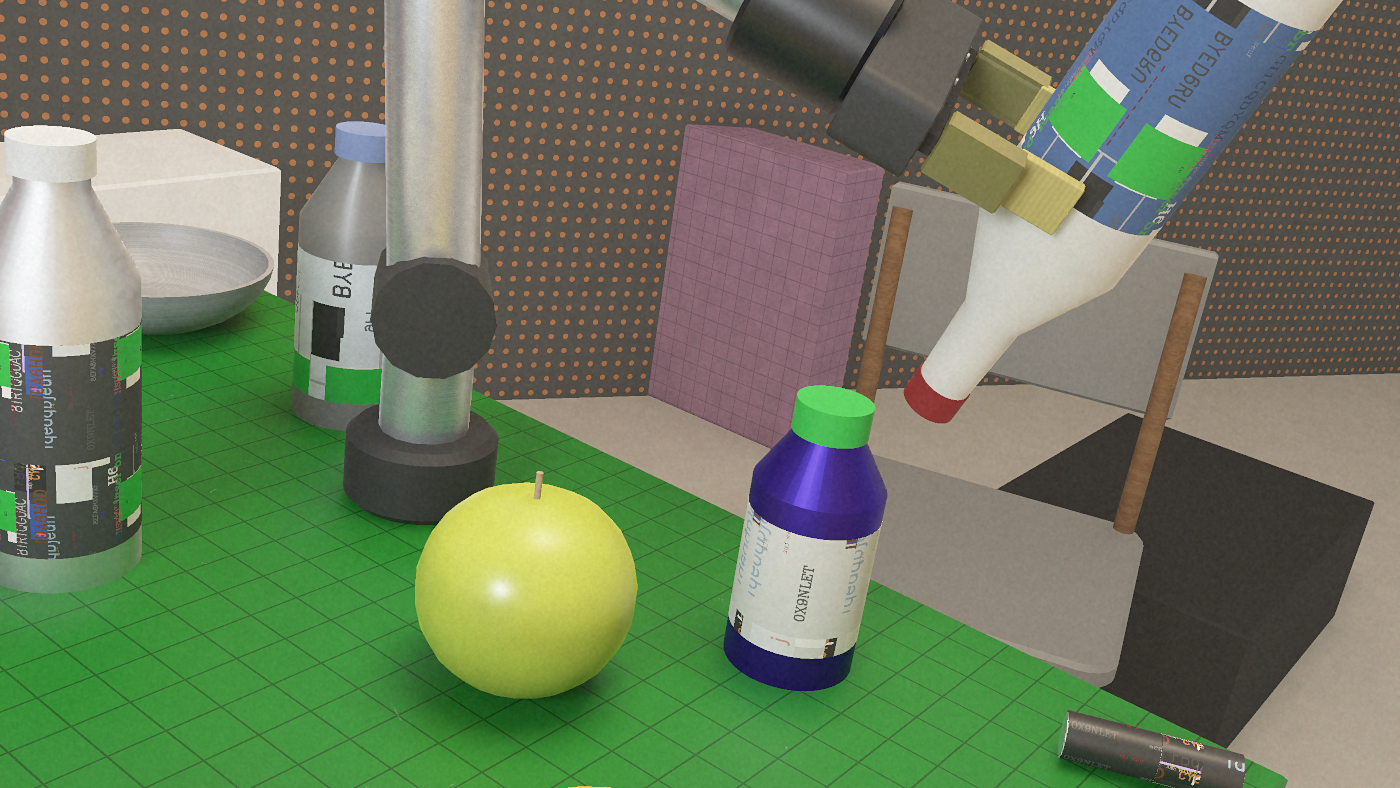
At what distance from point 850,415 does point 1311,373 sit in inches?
162.01

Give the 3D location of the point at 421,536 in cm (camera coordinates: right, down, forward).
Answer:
(-12.3, 6.3, 62.5)

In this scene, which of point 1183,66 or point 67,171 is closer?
point 67,171

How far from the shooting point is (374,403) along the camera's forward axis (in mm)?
713

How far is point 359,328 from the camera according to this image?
0.694 meters

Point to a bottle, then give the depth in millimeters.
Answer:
(1126, 159), 609 millimeters

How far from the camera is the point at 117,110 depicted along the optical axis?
2625 mm

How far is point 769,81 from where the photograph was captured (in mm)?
3136

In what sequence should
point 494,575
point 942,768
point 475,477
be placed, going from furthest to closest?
point 475,477, point 942,768, point 494,575

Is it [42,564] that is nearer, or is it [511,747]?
[511,747]

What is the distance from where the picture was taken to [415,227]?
0.594 metres

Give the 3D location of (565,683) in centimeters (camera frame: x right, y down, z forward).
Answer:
(-4.8, 10.3, 50.2)

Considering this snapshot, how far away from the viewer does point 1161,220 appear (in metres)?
0.637

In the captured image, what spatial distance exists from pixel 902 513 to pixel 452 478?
1.282m

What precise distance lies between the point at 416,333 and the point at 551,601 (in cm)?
16.7

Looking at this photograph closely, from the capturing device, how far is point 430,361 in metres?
0.607

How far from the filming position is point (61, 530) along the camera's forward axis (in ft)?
1.750

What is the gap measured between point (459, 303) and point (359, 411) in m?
0.140
